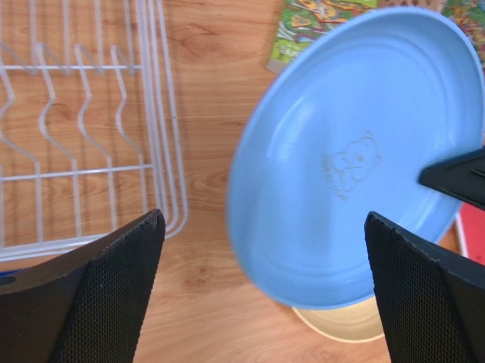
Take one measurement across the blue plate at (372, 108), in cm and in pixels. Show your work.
Physical size ≈ 18.1 cm
Edges: (300, 307), (410, 7)
Size in the image = √((410 − 300)² + (307 − 7)²) = 320 px
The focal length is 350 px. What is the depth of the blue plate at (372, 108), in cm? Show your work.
Distance = focal length × physical size ÷ size in the image = 350 × 18.1 ÷ 320 = 19.8 cm
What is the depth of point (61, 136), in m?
0.349
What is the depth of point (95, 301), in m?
0.089
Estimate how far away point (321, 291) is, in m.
0.225
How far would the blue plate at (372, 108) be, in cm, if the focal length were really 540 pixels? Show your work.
Distance = focal length × physical size ÷ size in the image = 540 × 18.1 ÷ 320 = 30.5 cm
